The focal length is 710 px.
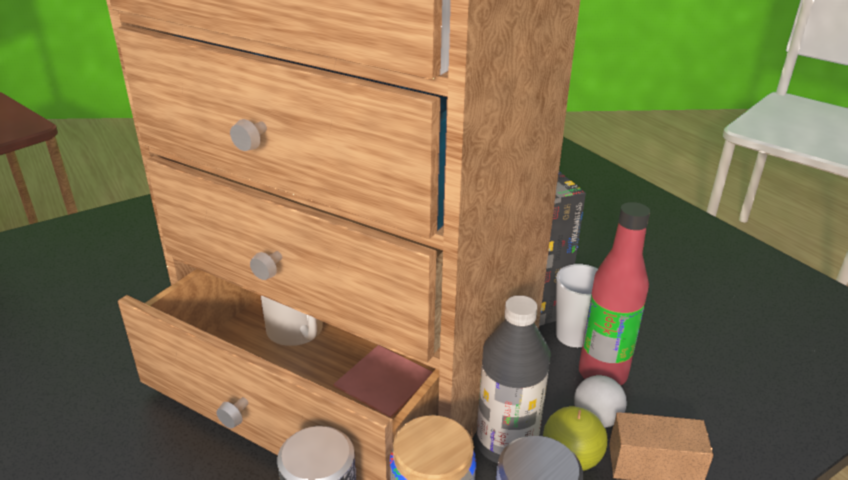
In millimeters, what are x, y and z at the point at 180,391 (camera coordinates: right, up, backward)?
(-271, -169, -791)

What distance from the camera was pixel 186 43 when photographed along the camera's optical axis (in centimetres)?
63.3

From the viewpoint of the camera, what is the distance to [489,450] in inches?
29.71

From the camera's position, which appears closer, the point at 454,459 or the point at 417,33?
the point at 417,33

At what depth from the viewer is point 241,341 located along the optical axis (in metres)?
0.89

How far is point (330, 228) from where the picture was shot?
64.6 centimetres

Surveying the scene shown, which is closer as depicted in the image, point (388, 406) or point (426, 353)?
point (426, 353)

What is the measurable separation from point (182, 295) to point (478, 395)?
14.38 inches

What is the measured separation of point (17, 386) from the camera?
33.28 inches

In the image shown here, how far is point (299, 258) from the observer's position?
2.262 ft

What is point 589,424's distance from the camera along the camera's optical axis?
0.73m

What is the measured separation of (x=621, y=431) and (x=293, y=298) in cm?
36.3

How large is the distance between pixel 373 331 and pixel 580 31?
2.66m

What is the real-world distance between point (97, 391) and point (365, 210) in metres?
0.45

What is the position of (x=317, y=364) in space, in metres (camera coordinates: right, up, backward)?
(-0.129, -0.150, -0.858)

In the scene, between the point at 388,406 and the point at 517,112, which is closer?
the point at 517,112

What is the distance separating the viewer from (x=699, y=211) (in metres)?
1.21

